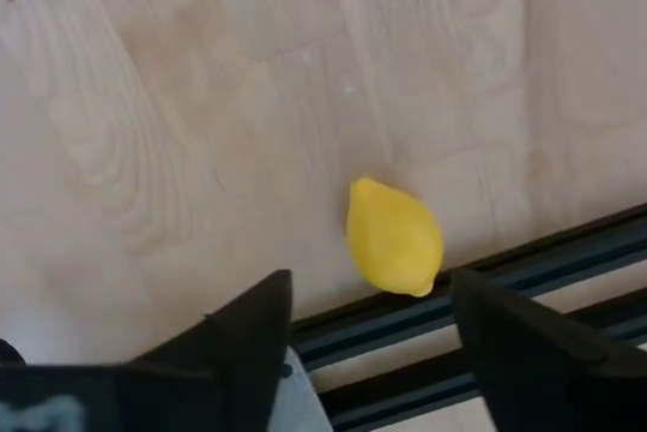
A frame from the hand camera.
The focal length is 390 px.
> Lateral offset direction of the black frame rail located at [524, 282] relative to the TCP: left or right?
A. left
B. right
B. right
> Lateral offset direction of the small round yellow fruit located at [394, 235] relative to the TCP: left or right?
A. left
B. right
B. right
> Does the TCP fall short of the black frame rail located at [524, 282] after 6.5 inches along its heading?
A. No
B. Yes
A. No
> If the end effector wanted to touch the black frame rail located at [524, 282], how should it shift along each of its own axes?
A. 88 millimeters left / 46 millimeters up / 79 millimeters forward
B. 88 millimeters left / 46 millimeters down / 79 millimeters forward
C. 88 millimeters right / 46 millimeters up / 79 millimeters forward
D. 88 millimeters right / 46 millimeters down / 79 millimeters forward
D. 88 millimeters right / 46 millimeters down / 79 millimeters forward
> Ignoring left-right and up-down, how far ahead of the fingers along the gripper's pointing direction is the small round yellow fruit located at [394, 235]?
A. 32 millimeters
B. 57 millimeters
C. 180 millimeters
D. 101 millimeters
B. 57 millimeters
